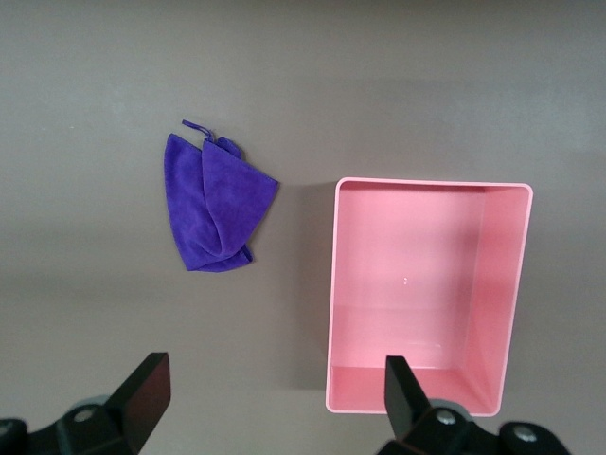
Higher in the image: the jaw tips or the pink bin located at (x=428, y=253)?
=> the pink bin located at (x=428, y=253)
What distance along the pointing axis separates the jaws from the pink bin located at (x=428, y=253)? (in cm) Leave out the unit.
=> 39.4
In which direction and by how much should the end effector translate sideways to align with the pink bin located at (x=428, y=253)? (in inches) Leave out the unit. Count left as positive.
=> -8.0
